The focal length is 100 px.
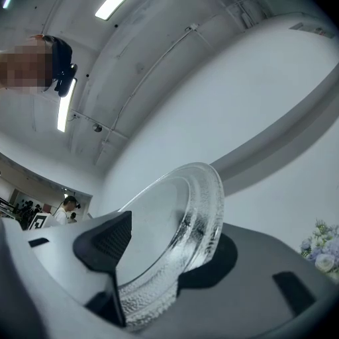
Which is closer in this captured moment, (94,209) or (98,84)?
(98,84)

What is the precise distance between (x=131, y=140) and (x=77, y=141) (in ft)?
6.149

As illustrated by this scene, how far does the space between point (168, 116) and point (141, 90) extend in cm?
91.4

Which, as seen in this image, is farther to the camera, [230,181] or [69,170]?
[69,170]

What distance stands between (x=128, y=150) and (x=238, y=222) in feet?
6.204

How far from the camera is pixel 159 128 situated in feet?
3.942

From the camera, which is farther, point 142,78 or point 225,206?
point 142,78

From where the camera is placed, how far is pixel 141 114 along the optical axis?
1.768 meters

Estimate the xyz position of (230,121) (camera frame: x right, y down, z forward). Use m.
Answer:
(0.374, -0.278, 0.531)

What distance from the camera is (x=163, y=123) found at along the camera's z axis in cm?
115.3

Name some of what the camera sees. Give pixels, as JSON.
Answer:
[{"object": "plate", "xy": [191, 204]}]

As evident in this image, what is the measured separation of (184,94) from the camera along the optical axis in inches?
41.53

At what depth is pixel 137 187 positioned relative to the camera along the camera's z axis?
1.016 m

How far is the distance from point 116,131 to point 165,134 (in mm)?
1597

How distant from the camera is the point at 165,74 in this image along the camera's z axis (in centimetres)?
125.1

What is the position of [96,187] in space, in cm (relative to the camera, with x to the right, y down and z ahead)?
(-235.7, 61.6, 271.2)

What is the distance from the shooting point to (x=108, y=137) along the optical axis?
212.1 centimetres

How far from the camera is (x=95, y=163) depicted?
2789mm
